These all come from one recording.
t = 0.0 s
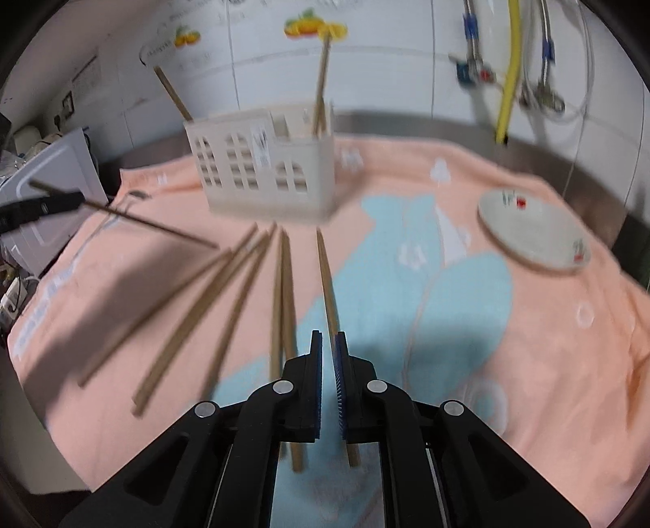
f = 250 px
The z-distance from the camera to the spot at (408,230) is 28.5 cm.
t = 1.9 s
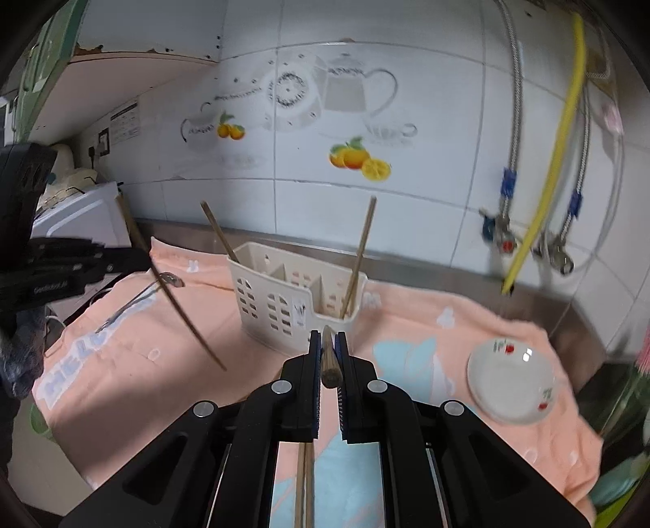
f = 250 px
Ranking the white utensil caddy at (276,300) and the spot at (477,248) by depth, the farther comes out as the spot at (477,248).
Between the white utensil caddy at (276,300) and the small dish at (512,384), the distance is 41.0 cm.
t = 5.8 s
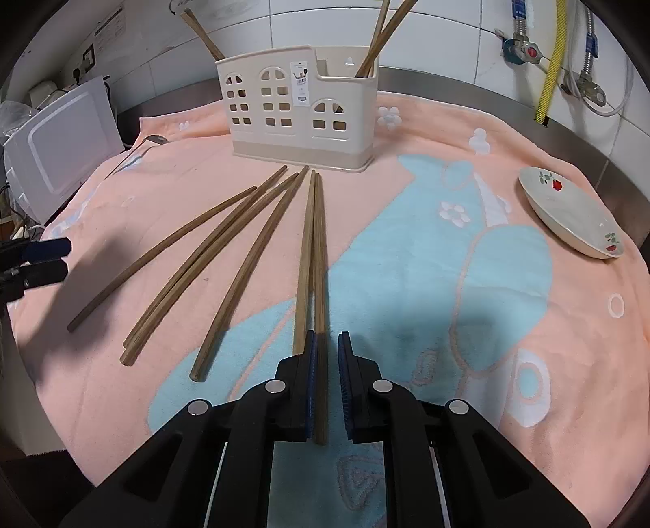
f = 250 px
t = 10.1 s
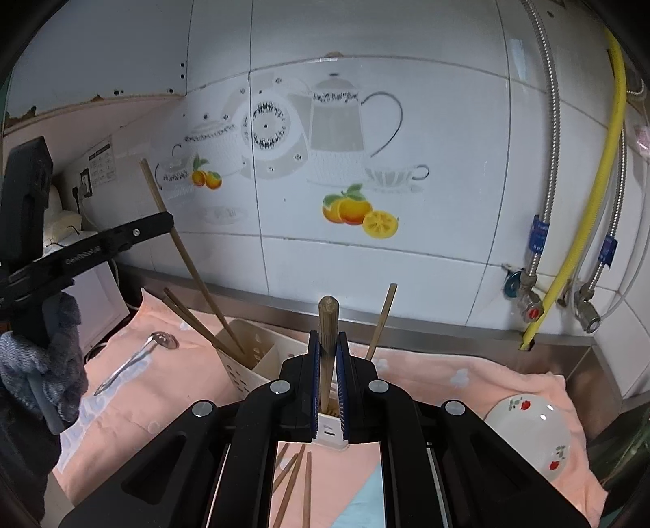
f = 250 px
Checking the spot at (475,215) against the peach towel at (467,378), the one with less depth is the spot at (475,215).
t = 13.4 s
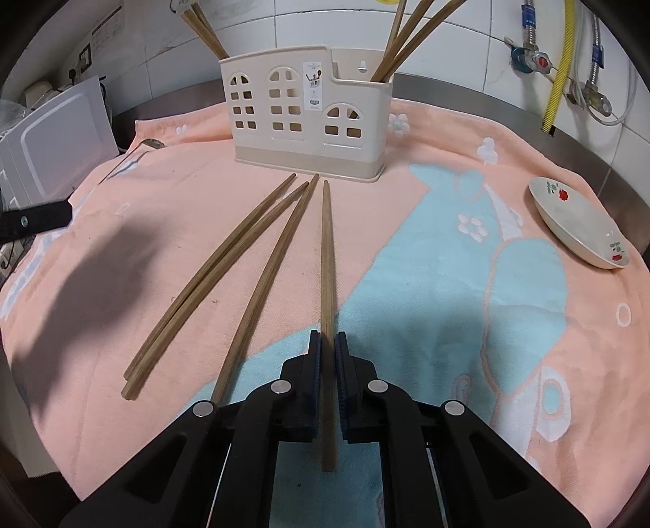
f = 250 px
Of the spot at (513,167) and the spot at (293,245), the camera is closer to the spot at (293,245).
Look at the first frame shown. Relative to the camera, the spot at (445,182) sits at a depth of 35.2 cm.
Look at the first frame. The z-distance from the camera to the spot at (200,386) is 16.0 cm.
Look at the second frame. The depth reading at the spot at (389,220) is 40.1 cm.
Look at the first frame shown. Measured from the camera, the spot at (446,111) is 30.2 cm away.
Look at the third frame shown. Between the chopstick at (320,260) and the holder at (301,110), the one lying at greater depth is the holder.
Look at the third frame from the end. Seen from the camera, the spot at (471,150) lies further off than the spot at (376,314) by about 15.4 cm.
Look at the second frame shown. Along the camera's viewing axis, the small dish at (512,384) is 30.3 cm out.
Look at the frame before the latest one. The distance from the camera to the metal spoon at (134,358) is 39.5 cm.
